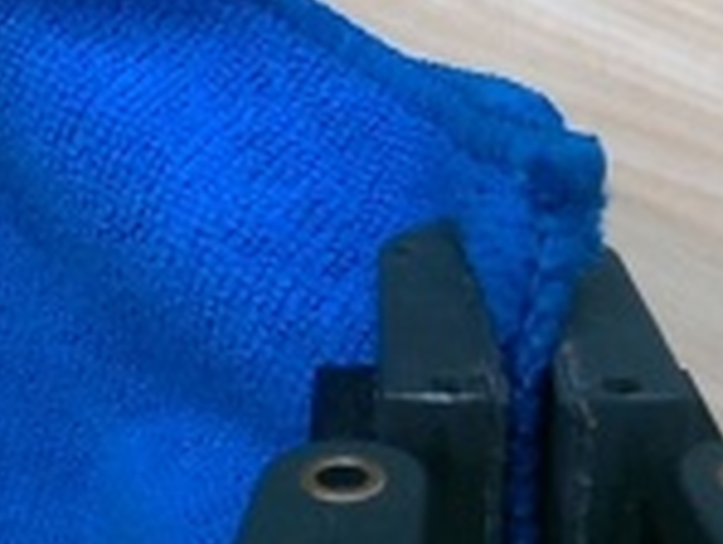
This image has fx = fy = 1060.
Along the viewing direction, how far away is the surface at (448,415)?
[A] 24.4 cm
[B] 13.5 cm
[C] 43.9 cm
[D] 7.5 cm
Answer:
D
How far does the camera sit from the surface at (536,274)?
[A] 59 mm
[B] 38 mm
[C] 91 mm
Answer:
C
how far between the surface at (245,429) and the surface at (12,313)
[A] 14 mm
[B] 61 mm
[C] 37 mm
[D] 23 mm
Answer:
C
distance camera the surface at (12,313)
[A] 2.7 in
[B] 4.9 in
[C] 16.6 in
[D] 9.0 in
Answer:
B
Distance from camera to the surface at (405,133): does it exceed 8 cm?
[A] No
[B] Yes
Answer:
B
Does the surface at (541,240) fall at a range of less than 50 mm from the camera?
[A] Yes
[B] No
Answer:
B
